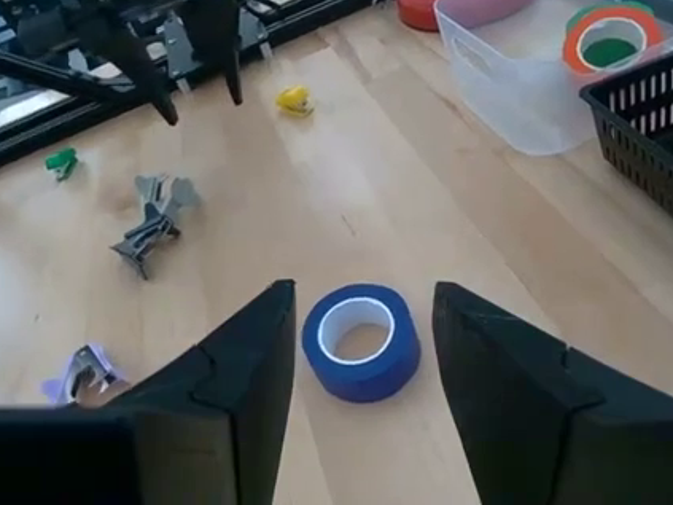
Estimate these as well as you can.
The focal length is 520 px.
Input: Fingertips: closer than 12 cm to the purple-blue tape roll at (360, 340)?
Output: no
